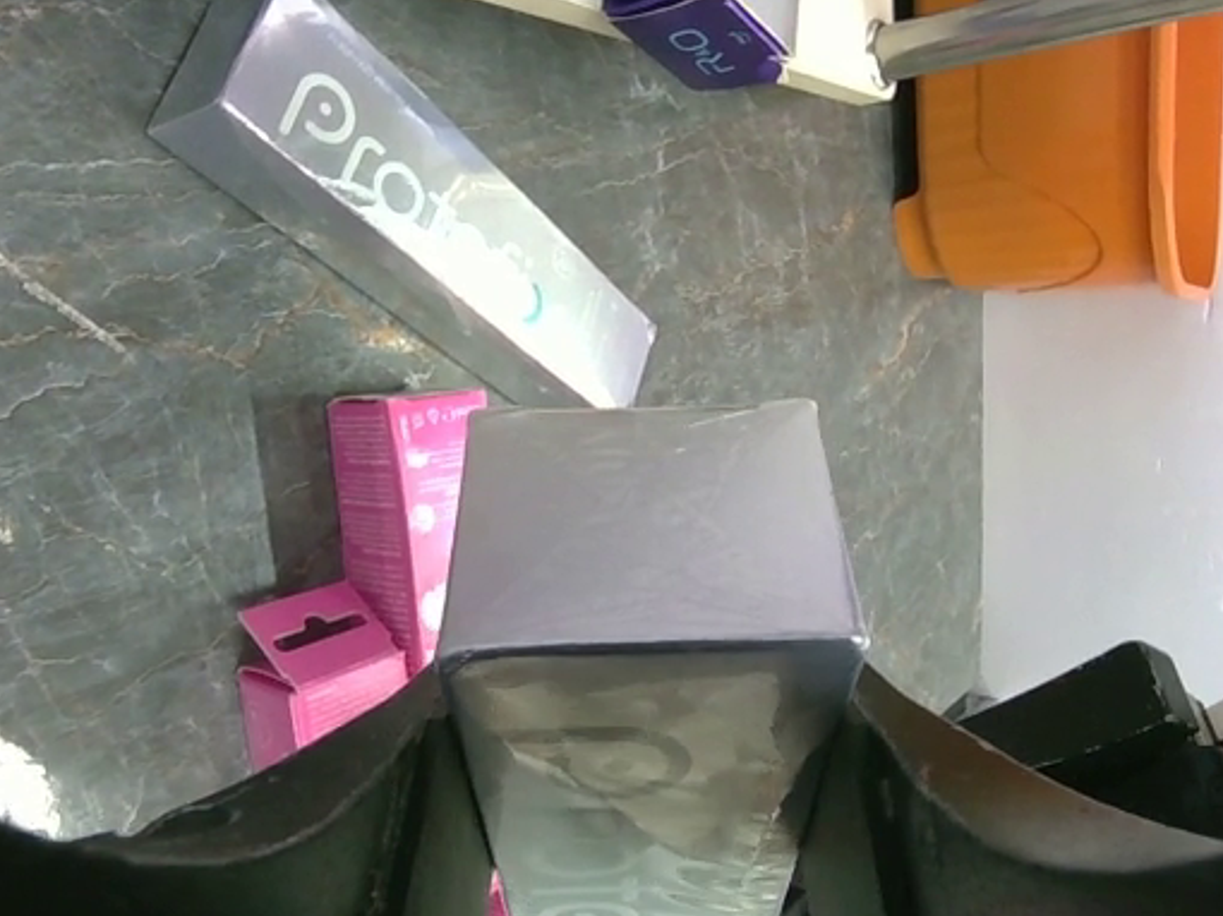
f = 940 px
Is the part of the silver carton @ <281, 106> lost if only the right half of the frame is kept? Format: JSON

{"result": "yes"}

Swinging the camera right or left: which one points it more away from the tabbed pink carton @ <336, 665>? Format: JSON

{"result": "right"}

